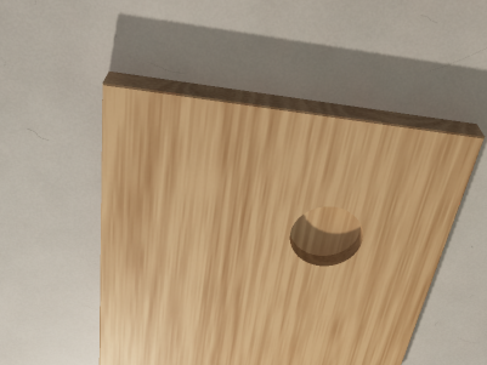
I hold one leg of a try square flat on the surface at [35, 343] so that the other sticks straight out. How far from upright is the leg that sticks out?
0 deg.

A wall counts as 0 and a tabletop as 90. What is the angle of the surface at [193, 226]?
90 deg.

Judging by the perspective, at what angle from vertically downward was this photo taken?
31 deg.

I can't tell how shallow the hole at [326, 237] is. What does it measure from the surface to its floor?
0.006 m.

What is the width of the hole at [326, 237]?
0.024 m.

